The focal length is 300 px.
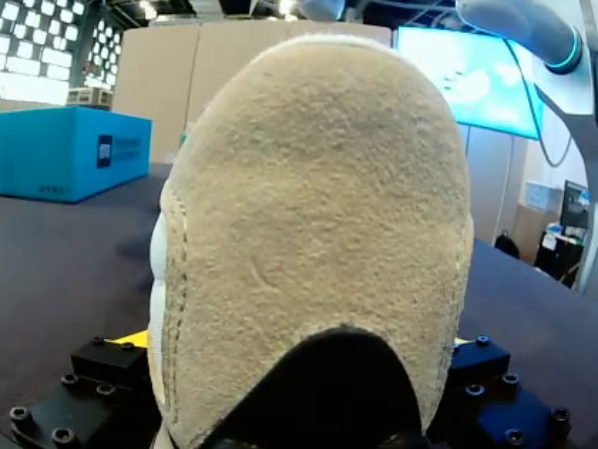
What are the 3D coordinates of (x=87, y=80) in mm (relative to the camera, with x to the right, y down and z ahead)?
(-4304, -2882, 4492)

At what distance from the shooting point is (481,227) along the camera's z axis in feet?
7.72

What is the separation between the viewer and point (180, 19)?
471.4 centimetres

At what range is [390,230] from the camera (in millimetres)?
61

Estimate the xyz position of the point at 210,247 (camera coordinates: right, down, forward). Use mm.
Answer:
(-18, 5, 61)

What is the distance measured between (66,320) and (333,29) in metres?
2.44

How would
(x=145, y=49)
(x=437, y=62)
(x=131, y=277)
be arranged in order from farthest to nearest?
(x=145, y=49) → (x=437, y=62) → (x=131, y=277)

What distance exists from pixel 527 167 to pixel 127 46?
4005 millimetres

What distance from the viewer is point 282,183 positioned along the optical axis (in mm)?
60

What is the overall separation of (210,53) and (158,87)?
0.53 m

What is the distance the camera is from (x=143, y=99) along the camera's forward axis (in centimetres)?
220.1

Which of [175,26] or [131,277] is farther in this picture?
[175,26]

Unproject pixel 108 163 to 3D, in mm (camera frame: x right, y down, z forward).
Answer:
(-336, -105, 448)

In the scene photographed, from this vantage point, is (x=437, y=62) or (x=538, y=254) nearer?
(x=437, y=62)

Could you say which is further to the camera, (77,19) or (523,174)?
(77,19)

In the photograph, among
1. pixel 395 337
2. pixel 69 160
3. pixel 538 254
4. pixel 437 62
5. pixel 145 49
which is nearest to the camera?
pixel 395 337

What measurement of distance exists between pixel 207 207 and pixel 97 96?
14.584 ft

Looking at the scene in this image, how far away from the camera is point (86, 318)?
0.455ft

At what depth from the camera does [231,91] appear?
0.06 meters

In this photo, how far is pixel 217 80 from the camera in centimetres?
215.9

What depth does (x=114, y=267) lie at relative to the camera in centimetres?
20.7

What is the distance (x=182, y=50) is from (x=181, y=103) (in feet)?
1.56

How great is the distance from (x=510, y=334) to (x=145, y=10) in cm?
692.7
